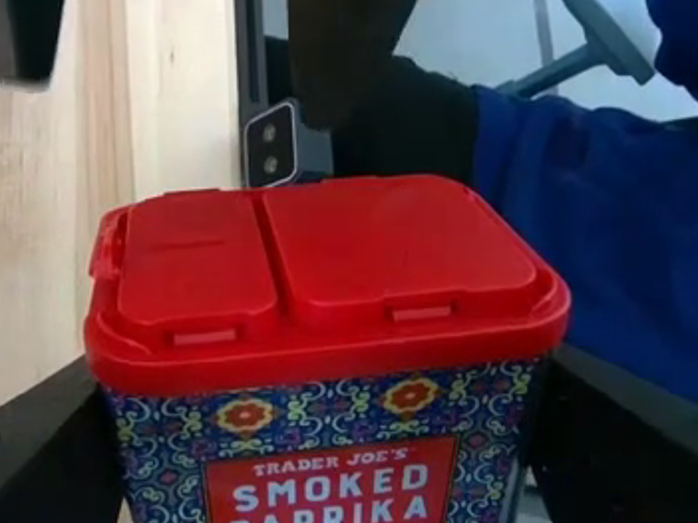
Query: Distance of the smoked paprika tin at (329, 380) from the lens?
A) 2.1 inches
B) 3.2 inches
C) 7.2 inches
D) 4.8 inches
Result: B) 3.2 inches
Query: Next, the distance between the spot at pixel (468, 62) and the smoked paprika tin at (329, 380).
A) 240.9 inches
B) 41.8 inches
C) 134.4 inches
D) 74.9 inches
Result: D) 74.9 inches
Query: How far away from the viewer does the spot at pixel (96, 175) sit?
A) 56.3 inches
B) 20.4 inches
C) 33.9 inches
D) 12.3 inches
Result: D) 12.3 inches
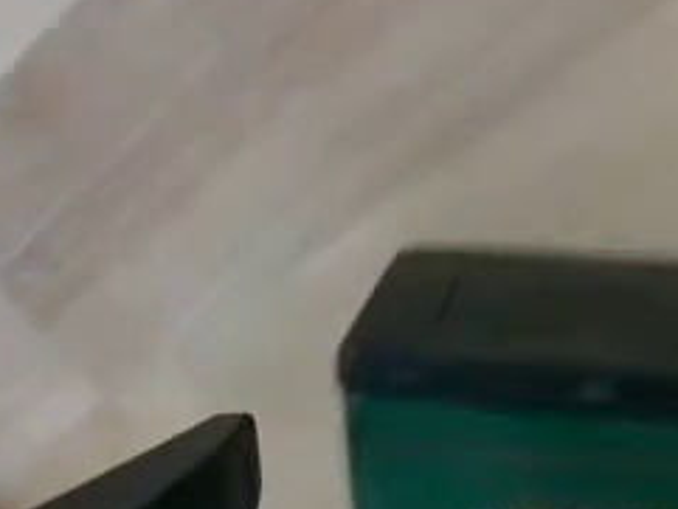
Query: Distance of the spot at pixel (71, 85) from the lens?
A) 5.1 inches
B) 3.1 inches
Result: A) 5.1 inches
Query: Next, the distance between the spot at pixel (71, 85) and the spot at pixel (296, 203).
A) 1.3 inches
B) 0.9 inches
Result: A) 1.3 inches
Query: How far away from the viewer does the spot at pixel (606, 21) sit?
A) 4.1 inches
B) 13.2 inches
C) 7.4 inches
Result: A) 4.1 inches
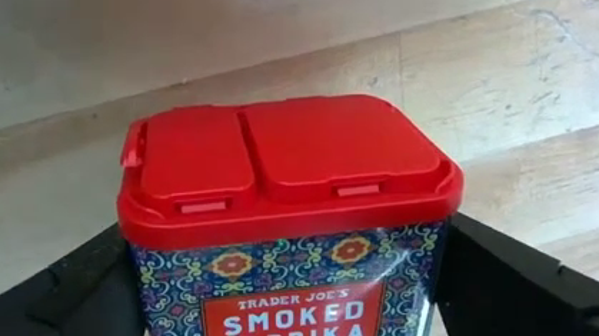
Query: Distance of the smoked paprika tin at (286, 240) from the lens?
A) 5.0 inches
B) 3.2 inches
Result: B) 3.2 inches
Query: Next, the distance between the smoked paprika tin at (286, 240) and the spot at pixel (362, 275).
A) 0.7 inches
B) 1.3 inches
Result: A) 0.7 inches
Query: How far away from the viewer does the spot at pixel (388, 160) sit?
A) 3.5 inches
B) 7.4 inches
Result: A) 3.5 inches
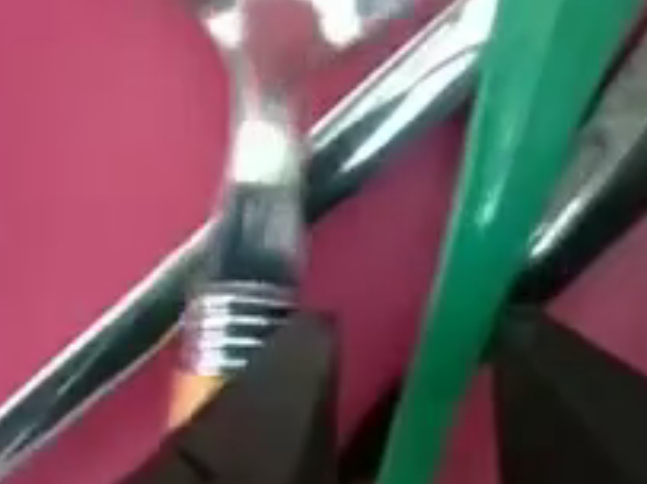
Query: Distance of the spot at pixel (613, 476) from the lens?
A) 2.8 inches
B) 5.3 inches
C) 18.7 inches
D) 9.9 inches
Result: A) 2.8 inches
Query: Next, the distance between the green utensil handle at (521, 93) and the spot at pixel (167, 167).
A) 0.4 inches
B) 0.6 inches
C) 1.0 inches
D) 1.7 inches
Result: D) 1.7 inches
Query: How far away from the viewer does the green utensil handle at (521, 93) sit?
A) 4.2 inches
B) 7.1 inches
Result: A) 4.2 inches
